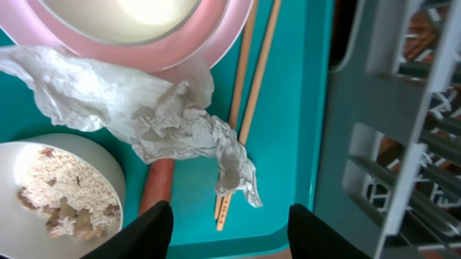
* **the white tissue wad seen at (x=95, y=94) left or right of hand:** left
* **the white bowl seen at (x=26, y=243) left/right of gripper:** left
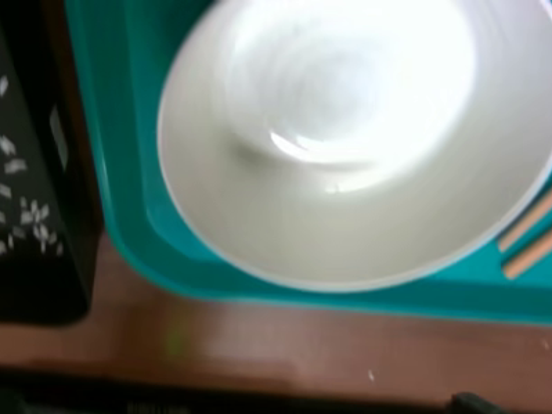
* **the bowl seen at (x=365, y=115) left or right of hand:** right
